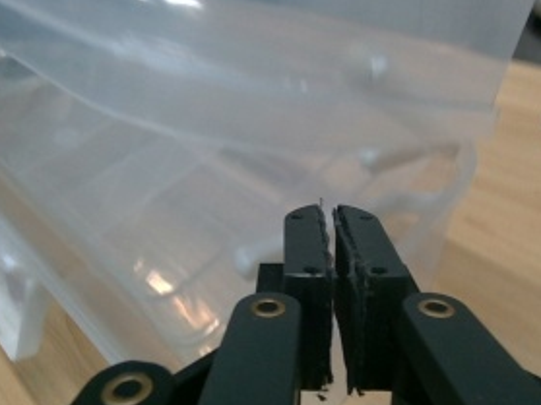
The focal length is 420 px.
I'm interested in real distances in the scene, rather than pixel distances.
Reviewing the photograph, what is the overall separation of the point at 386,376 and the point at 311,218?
0.162ft

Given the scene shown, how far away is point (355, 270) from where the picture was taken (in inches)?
3.32

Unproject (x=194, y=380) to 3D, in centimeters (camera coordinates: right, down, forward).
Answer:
(-1.1, 2.7, 6.4)

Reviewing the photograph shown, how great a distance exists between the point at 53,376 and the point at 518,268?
299mm

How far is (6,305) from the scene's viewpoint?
216 mm

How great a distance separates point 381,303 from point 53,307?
28.0cm

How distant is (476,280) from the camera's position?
26.3cm

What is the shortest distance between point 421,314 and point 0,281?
0.739ft

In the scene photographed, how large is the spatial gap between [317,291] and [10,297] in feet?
0.634

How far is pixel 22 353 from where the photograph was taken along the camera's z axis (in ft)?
0.688

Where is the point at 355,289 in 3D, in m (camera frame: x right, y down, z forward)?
(0.017, 0.017, 0.082)

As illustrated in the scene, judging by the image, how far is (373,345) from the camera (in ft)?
0.258

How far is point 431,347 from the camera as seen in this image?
0.199 feet

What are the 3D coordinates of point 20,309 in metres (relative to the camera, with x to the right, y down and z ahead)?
(-0.119, 0.051, 0.205)

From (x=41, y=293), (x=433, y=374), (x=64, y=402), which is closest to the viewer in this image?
(x=433, y=374)

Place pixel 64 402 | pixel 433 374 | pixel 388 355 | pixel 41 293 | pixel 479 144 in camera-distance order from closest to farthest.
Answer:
pixel 433 374
pixel 388 355
pixel 41 293
pixel 64 402
pixel 479 144

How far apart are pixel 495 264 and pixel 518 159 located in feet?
0.381

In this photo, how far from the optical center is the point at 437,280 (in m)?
0.267

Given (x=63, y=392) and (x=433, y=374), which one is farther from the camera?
(x=63, y=392)

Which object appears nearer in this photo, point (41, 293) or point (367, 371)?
point (367, 371)

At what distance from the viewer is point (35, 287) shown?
7.88 inches

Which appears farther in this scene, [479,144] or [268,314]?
[479,144]

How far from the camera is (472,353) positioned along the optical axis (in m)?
0.059
